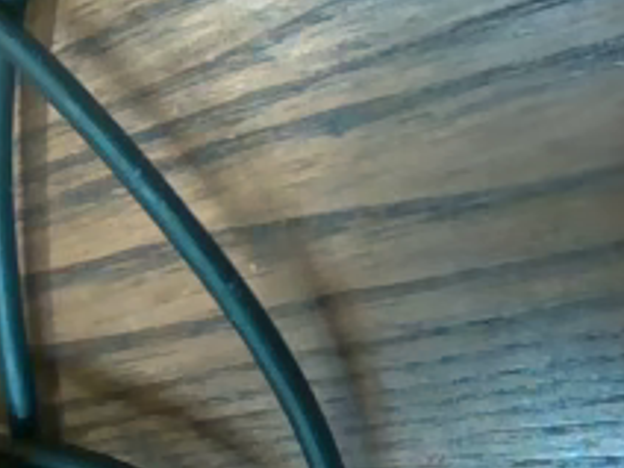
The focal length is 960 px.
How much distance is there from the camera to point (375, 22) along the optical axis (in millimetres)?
87

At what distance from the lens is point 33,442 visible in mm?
116

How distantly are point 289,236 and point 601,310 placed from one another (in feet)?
0.099

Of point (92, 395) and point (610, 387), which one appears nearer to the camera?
point (610, 387)

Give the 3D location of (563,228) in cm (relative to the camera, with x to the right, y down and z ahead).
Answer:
(2.2, 0.0, 8.8)

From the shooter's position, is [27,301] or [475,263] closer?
[475,263]

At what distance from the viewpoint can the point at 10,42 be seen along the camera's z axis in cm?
9.1

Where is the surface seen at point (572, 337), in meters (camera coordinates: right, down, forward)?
(0.024, 0.010, 0.092)

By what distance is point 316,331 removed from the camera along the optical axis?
0.332 feet

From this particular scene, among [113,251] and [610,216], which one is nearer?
[610,216]

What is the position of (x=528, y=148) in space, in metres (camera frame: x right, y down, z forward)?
(0.019, -0.007, 0.087)

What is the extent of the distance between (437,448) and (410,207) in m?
0.027

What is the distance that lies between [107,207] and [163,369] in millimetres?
20

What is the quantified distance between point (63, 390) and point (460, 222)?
5.6 cm

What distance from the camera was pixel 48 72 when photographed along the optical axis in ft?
0.297

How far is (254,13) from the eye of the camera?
0.298ft

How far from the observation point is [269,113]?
0.308 ft

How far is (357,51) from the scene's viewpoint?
0.089m

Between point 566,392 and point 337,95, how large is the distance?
3.6 centimetres

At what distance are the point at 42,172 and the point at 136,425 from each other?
0.033 metres

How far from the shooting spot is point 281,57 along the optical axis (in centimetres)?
9.1
